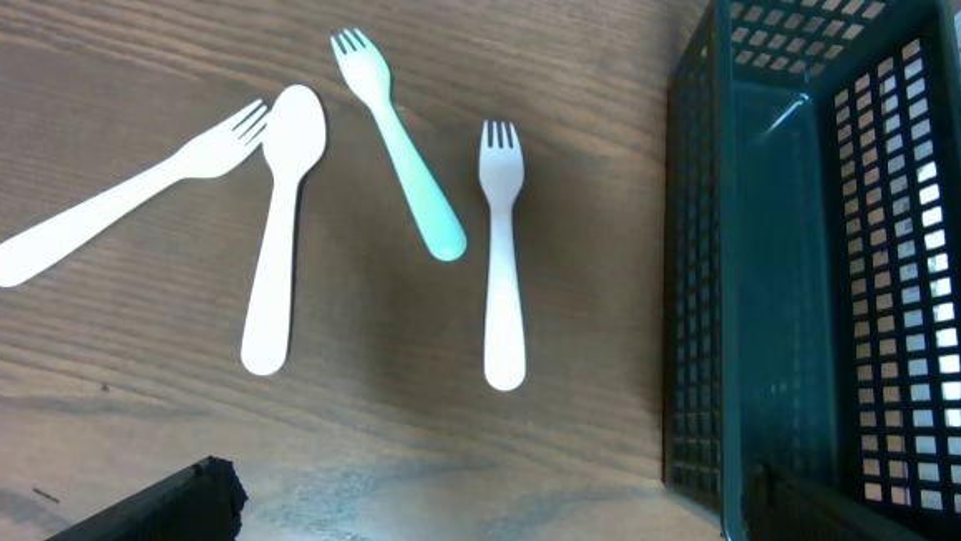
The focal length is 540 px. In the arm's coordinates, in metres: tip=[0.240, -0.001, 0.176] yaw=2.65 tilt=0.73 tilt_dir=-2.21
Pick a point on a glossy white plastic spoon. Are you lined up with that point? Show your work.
Glossy white plastic spoon: at (294, 138)
Going straight down, the gripper lands at: (434, 459)
Gap right in the picture ≈ -0.084 m
Gap up in the picture ≈ 0.174 m
Picture right, in the arm's axes = (cos(yaw), sin(yaw)) = (cos(2.65), sin(2.65)) = (-0.882, 0.472)
Picture up, in the arm's axes = (-sin(yaw), cos(yaw)) = (-0.472, -0.882)
Move = gap right × picture right + gap up × picture up = -0.084 × (-0.882, 0.472) + 0.174 × (-0.472, -0.882) = (-0.008, -0.193) m
Goal = tip + move = (0.240, -0.001) + (-0.008, -0.193) = (0.232, -0.194) m
Length of the move = √((-0.008)² + (-0.193)²) = 0.193 m
Lined up (within 0.02 m)? 0.193 ≥ 0.02, so no
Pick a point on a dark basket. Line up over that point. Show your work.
Dark basket: at (834, 367)
Going straight down, the gripper lands at: (434, 459)
Gap right in the picture ≈ 0.229 m
Gap up in the picture ≈ 0.051 m
Picture right, in the arm's axes = (cos(yaw), sin(yaw)) = (cos(2.65), sin(2.65)) = (-0.882, 0.472)
Picture up, in the arm's axes = (-sin(yaw), cos(yaw)) = (-0.472, -0.882)
Move = gap right × picture right + gap up × picture up = 0.229 × (-0.882, 0.472) + 0.051 × (-0.472, -0.882) = (-0.226, 0.063) m
Goal = tip + move = (0.240, -0.001) + (-0.226, 0.063) = (0.014, 0.062) m
Length of the move = √((-0.226)² + 0.063²) = 0.235 m
Lined up before moving (within 0.02 m)? 0.235 ≥ 0.02, so no
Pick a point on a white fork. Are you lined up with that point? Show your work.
White fork: at (502, 165)
Going straight down, the gripper lands at: (434, 459)
Gap right in the picture ≈ 0.034 m
Gap up in the picture ≈ 0.166 m
Picture right, in the arm's axes = (cos(yaw), sin(yaw)) = (cos(2.65), sin(2.65)) = (-0.882, 0.472)
Picture up, in the arm's axes = (-sin(yaw), cos(yaw)) = (-0.472, -0.882)
Move = gap right × picture right + gap up × picture up = 0.034 × (-0.882, 0.472) + 0.166 × (-0.472, -0.882) = (-0.108, -0.130) m
Goal = tip + move = (0.240, -0.001) + (-0.108, -0.130) = (0.132, -0.131) m
Length of the move = √((-0.108)² + (-0.130)²) = 0.169 m
Lined up (within 0.02 m)? 0.169 ≥ 0.02, so no
